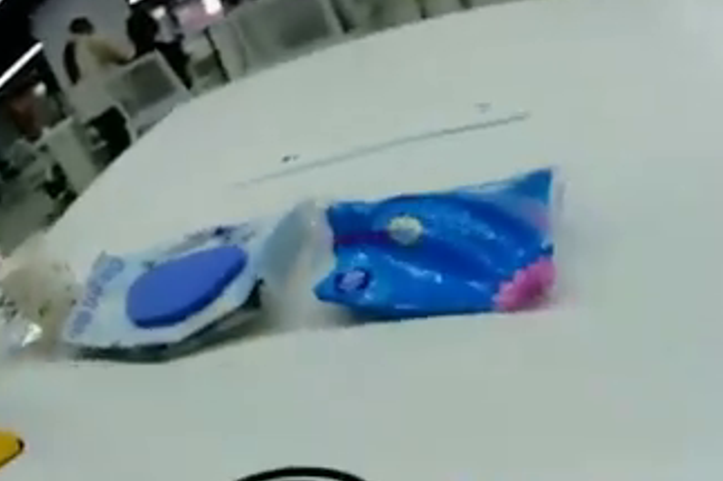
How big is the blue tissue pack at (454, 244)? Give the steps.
True size ≈ 12.1 cm
Edges: (333, 254), (552, 237)
Size in pixels = √((552 - 333)² + (254 - 237)²) = 220 px
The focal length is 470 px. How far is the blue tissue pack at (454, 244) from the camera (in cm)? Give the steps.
Depth = focal length · true size / size in pixels = 470 · 12.1 / 220 = 25.9 cm
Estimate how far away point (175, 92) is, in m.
2.483
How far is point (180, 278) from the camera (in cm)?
32.7
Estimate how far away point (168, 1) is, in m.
2.854
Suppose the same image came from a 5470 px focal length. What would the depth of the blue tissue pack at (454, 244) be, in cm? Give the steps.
Depth = focal length · true size / size in pixels = 5470 · 12.1 / 220 = 300.9 cm
